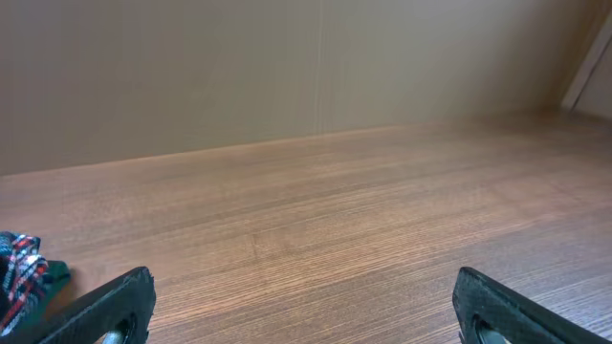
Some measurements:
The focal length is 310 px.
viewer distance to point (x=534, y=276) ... 12.9in
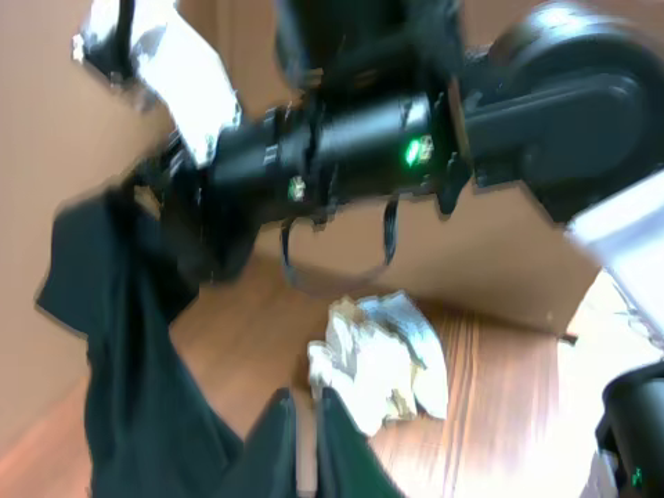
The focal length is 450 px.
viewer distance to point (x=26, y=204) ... 23.3in
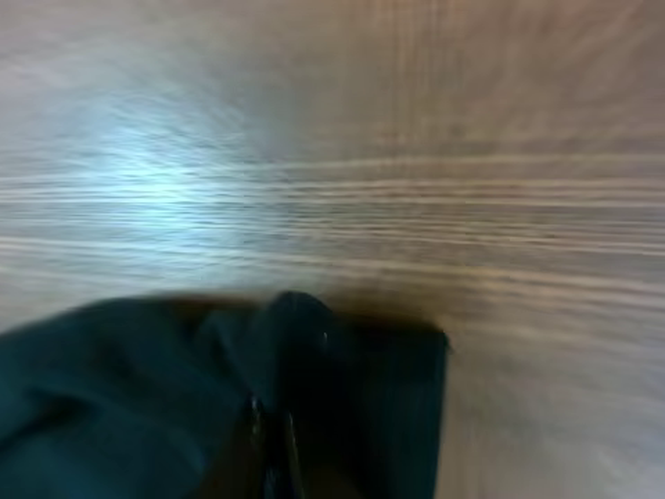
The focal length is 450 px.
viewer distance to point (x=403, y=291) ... 4.8in
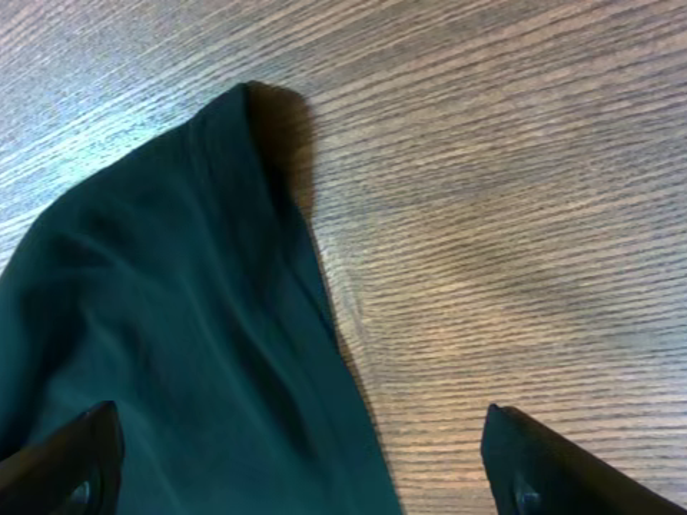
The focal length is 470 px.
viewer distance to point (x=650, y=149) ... 4.9in
